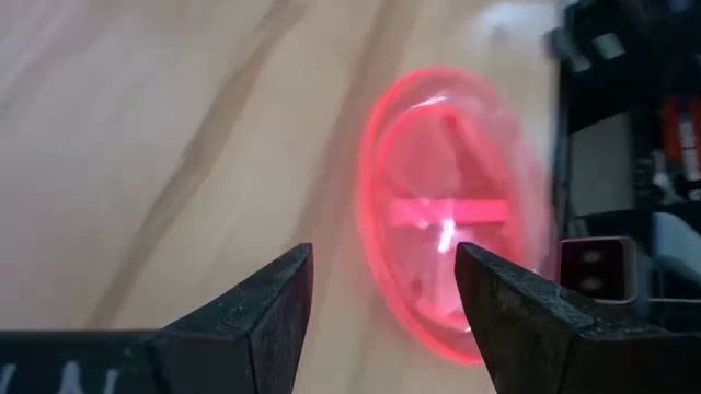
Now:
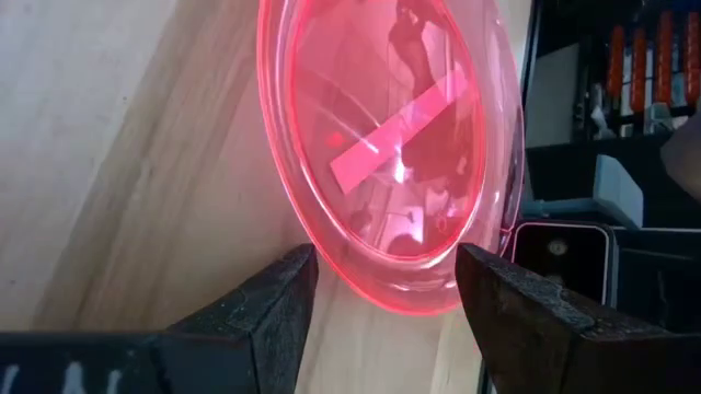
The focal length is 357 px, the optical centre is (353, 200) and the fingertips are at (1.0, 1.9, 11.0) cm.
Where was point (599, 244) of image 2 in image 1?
[620, 253]
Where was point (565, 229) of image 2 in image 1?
[592, 242]
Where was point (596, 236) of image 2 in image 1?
[616, 246]
